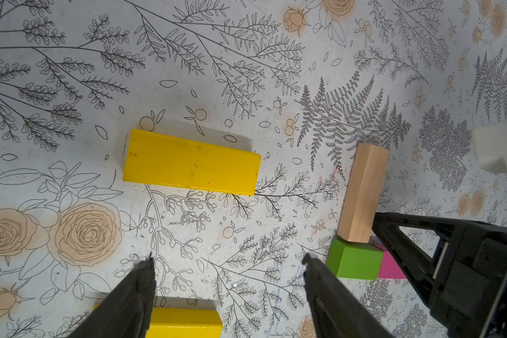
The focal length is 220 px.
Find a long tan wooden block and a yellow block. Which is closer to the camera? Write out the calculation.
Long tan wooden block: at (365, 182), depth ≈ 20.5 cm
Yellow block: at (168, 161), depth ≈ 13.6 cm
Depths: 13.6 < 20.5
Closer: yellow block
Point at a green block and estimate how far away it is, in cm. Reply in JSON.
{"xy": [354, 260], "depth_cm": 20.9}
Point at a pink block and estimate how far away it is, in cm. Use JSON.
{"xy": [389, 270], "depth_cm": 23.4}
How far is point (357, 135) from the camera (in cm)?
21.5
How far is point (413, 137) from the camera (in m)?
0.247
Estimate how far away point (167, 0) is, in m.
0.141
